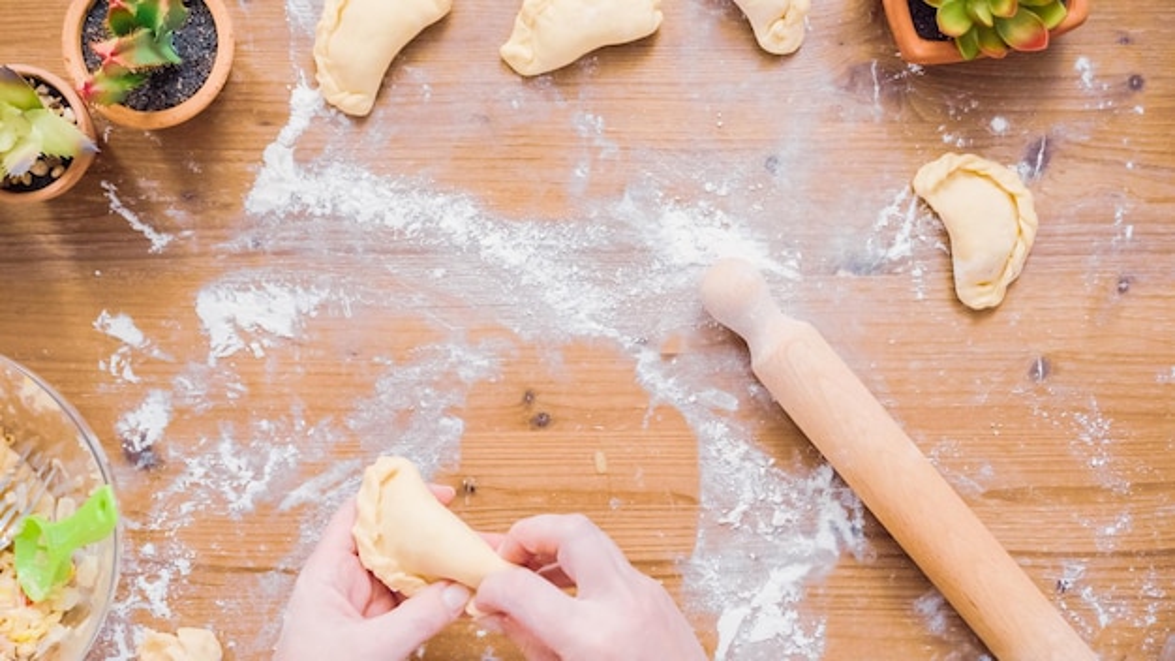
**Can you estimate how wide the uncooked empanada dough @ 415,532 actually is?**
0.062 m.

**How far is the green plastic spoon from me, looking through this camera?**
1.126 m.

**How far is the uncooked empanada dough @ 415,532 from me, looking through this camera?**
1.153 m.

